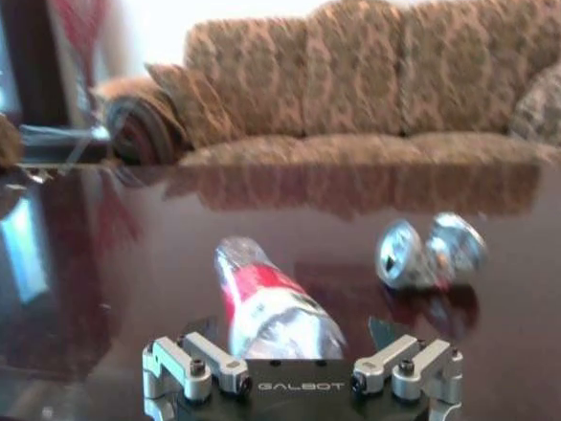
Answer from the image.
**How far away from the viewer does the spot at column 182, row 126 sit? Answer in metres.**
~1.434 m.

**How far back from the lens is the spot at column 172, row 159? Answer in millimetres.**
~1391 mm.

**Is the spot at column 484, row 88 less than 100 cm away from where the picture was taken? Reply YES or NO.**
NO.

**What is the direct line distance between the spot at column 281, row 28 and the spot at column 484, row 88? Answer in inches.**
~42.5 in.

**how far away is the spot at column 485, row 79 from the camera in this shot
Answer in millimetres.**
~1578 mm.

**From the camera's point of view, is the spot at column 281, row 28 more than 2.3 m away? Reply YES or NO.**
NO.

